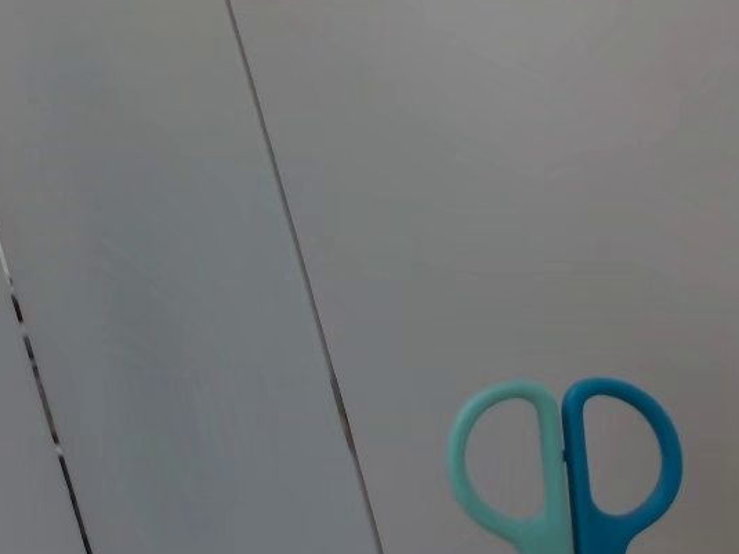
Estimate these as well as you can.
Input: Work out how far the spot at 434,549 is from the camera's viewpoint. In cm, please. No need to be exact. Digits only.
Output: 47
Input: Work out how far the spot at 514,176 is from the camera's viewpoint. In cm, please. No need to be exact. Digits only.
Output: 37
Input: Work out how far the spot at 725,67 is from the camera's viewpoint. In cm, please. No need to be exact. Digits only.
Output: 30
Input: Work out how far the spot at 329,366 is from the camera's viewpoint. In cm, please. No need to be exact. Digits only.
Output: 50
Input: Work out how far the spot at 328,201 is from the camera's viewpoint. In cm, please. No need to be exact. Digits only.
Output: 46
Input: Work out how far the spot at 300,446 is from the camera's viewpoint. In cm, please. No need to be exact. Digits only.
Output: 54
